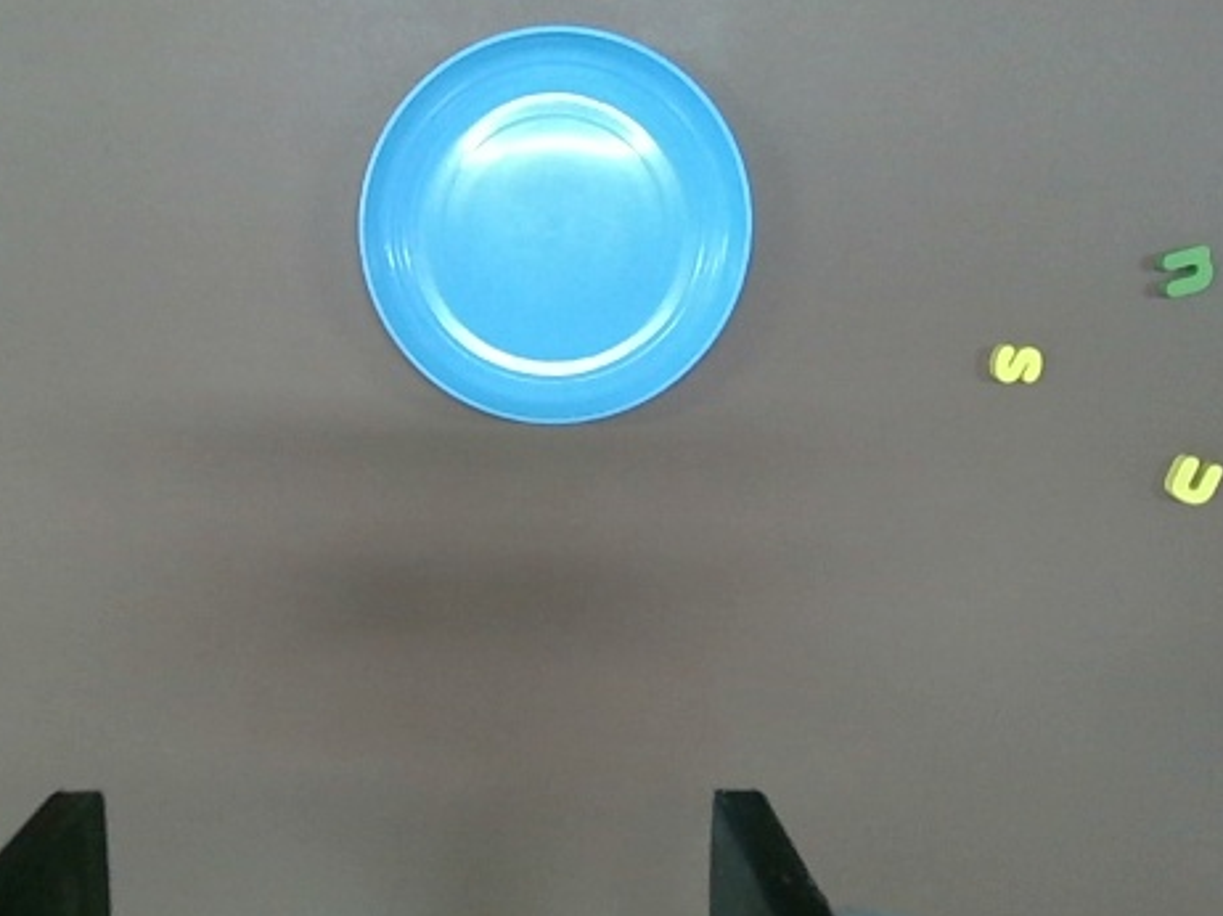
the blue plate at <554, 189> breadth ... 20 cm
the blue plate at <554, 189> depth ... 53 cm
